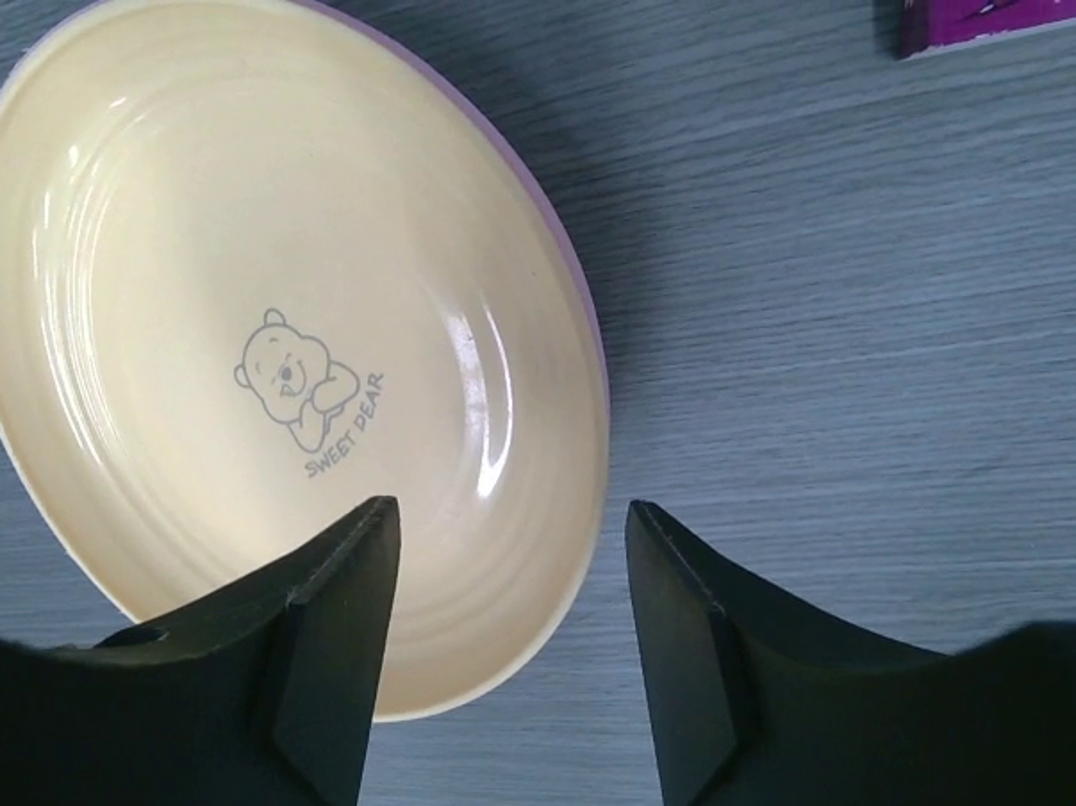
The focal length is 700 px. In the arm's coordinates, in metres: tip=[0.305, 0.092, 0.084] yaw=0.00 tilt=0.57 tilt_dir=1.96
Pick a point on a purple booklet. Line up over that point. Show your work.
Purple booklet: at (934, 34)
Going straight down, the gripper lands at: (552, 436)
Error right in the image ≈ 0.077 m
Error up in the image ≈ 0.095 m
Image right, in the arm's axes = (cos(yaw), sin(yaw)) = (cos(0.00), sin(0.00)) = (1.000, 0.000)
Image up, in the arm's axes = (-sin(yaw), cos(yaw)) = (0.000, 1.000)
Move = error right · image right + error up · image up = 0.077 · (1.000, 0.000) + 0.095 · (0.000, 1.000) = (0.077, 0.095) m
Goal = tip + move = (0.305, 0.092) + (0.077, 0.095) = (0.382, 0.187) m
Distance to move = √(0.077² + 0.095²) = 0.122 m
Lined up before the move (within 0.02 m)? 0.122 ≥ 0.02, so no
